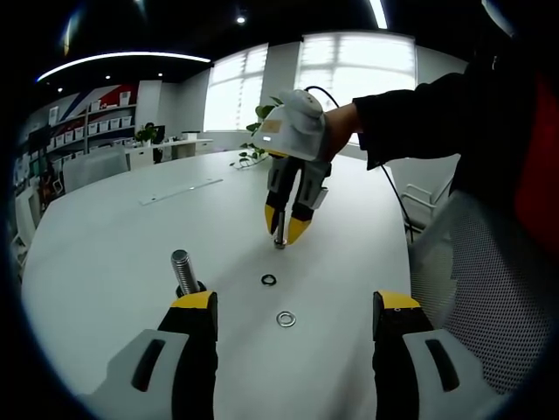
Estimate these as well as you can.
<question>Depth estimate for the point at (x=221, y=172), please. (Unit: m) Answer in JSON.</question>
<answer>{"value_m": 0.710}</answer>
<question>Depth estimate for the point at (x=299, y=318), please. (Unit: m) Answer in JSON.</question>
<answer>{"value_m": 0.175}</answer>
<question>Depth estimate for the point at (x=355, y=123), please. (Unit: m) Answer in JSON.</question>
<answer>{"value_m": 0.226}</answer>
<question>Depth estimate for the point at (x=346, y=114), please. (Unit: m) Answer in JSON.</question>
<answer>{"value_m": 0.220}</answer>
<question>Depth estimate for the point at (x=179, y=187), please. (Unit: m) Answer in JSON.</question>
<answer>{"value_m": 0.507}</answer>
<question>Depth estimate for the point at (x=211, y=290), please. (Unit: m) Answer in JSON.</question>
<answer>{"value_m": 0.195}</answer>
